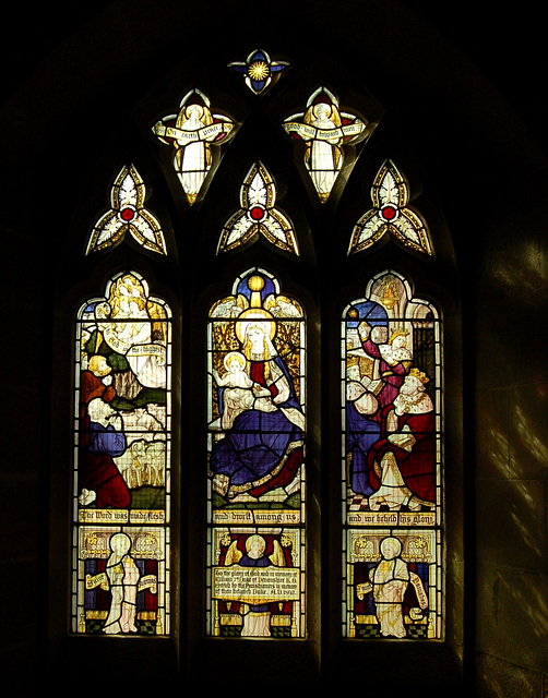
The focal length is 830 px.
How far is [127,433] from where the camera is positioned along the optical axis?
4.36 meters

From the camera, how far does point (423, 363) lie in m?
4.32

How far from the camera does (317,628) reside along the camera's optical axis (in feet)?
13.5

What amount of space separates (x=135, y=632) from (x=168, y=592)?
0.26 m

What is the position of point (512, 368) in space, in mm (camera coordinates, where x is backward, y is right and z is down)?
(-3875, 1120, 90)

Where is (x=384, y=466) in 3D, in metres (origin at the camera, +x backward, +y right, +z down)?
(-4.27, 0.57, 0.61)

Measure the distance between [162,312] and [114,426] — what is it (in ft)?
2.16

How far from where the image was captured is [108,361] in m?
4.41

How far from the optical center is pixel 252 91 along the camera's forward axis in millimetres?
4434

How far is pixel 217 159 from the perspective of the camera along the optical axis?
4.42 m

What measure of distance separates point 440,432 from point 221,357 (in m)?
1.21

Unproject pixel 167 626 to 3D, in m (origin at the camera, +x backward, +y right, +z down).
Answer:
(-4.23, -0.55, 1.42)

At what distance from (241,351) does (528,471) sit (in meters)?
1.56

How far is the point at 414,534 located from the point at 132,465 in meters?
1.50

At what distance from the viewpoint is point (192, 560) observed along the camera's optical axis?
419 cm

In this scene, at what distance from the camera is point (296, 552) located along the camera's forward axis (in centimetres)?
424

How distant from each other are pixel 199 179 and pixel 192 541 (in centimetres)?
192

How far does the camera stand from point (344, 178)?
439 centimetres
